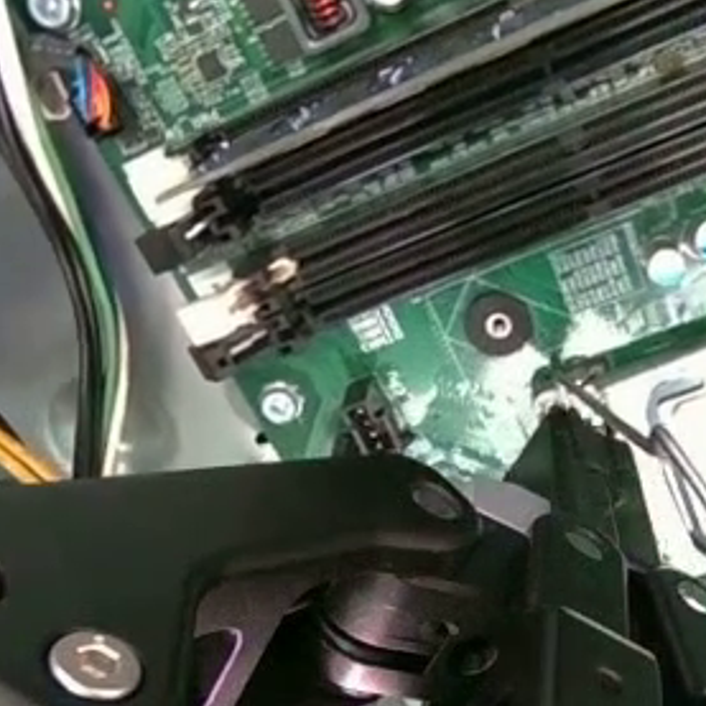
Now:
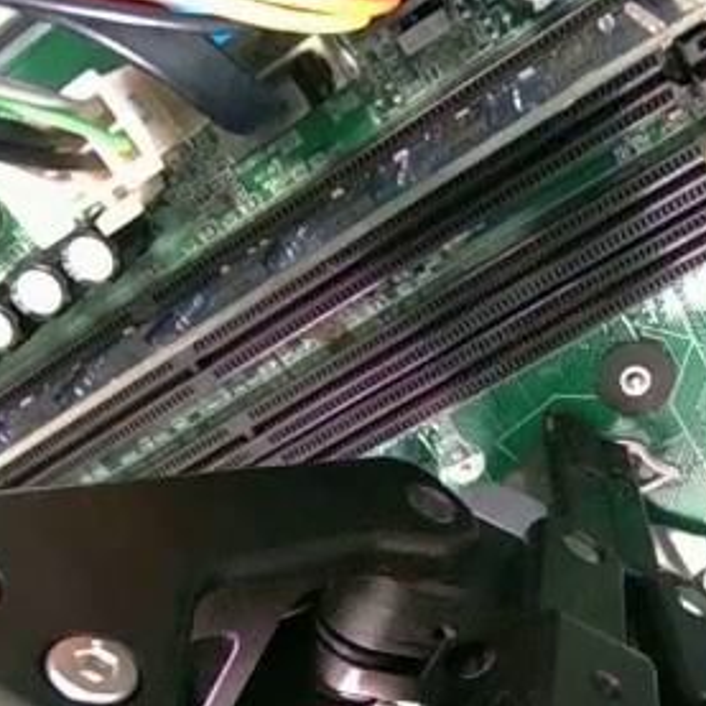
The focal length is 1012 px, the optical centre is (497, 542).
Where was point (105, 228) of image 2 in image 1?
out of view
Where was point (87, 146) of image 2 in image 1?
out of view
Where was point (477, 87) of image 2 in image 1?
out of view
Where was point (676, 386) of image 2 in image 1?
out of view
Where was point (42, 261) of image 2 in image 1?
out of view
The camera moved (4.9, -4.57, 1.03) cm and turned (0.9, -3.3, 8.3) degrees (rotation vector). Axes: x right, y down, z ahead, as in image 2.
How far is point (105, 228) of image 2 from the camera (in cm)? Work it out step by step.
In image 1: out of view, so can't triangulate
Depth ≈ 11.7 cm
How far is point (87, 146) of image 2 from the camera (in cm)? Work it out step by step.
In image 1: out of view, so can't triangulate
Depth ≈ 11.0 cm
